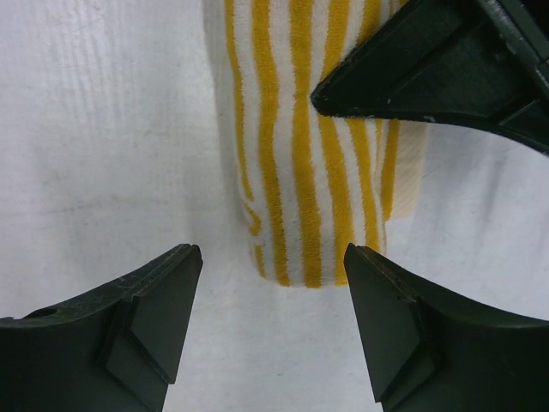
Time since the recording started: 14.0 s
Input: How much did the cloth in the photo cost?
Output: Can't tell from the photo
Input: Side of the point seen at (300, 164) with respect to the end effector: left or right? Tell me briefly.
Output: Pretty sure it's right.
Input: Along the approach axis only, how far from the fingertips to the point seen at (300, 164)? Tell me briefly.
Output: 0.045 m forward.
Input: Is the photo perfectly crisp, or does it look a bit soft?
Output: It looks a bit soft, with fine detail slightly blurred.
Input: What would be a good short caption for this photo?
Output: Striped cloth near black gripper parts
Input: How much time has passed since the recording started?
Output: 14.0 s have passed since the recording started.
